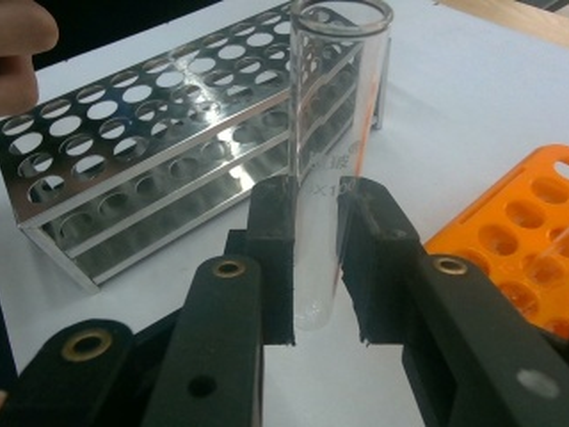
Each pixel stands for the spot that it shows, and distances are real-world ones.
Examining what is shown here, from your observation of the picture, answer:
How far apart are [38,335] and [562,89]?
1.390ft

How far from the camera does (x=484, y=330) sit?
5.6cm

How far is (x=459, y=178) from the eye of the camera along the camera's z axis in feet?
0.880

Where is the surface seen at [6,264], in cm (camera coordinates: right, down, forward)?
(-18.8, 3.4, 26.0)

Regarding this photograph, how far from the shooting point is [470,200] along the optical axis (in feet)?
0.838

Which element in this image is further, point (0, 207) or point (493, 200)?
point (0, 207)

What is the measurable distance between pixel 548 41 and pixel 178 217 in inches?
16.44

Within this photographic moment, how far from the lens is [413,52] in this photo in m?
0.373

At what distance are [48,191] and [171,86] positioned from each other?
9.6cm

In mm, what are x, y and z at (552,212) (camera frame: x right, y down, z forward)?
(130, 0, 185)

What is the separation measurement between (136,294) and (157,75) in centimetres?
14.0

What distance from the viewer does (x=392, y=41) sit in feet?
1.274

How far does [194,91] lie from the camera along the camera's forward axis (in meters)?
0.237

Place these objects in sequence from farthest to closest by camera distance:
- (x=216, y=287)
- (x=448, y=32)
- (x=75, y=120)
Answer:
(x=448, y=32) → (x=75, y=120) → (x=216, y=287)

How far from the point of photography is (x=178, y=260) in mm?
247

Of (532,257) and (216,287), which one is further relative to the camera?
(532,257)

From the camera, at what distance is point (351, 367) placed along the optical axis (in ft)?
0.644
